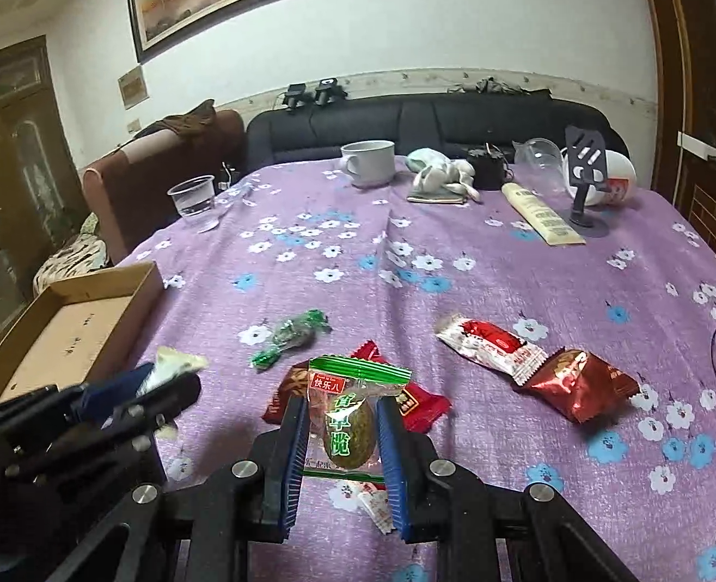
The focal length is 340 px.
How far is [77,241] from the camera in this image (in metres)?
2.018

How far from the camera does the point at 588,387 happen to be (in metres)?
0.145

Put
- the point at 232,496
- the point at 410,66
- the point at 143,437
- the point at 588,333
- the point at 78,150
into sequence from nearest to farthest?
the point at 232,496, the point at 143,437, the point at 588,333, the point at 410,66, the point at 78,150

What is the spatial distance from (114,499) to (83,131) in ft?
11.679

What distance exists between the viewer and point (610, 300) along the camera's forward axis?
234mm

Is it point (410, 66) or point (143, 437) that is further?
point (410, 66)

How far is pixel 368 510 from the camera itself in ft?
0.448

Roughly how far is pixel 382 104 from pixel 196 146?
906 mm

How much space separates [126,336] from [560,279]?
40.1 centimetres

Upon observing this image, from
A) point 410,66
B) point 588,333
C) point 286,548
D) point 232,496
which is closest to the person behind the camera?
point 232,496

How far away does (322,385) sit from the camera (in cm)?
12.4

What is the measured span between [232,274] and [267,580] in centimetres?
29.3

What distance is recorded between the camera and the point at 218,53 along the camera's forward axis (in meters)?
1.520

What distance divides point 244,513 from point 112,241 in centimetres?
154.4

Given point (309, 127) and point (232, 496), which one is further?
point (309, 127)

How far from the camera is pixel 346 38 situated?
135.8cm

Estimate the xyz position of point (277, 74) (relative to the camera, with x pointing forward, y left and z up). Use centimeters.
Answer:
(155.4, 42.7, 122.1)

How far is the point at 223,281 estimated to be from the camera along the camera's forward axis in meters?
0.331

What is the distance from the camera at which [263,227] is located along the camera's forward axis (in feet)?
1.420

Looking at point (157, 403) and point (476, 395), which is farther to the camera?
point (476, 395)

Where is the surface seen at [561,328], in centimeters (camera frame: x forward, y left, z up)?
(22.0, -15.6, -2.5)

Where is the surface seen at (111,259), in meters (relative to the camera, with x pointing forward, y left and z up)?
(1.330, 1.215, 0.185)

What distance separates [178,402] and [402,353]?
0.470 feet
